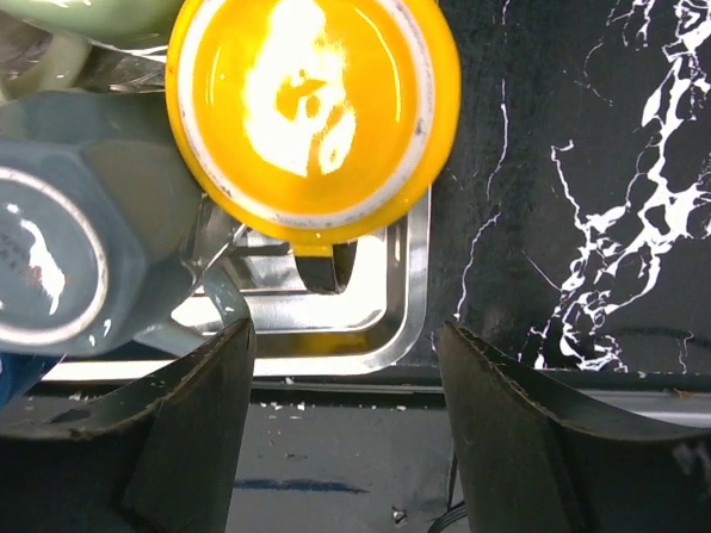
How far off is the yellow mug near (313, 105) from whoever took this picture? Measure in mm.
Roughly 123 millimetres from the viewpoint.
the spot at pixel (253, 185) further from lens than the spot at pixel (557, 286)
nope
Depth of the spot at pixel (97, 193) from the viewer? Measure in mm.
110 millimetres, roughly.
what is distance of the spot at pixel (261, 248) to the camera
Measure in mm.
It's about 231 millimetres away.
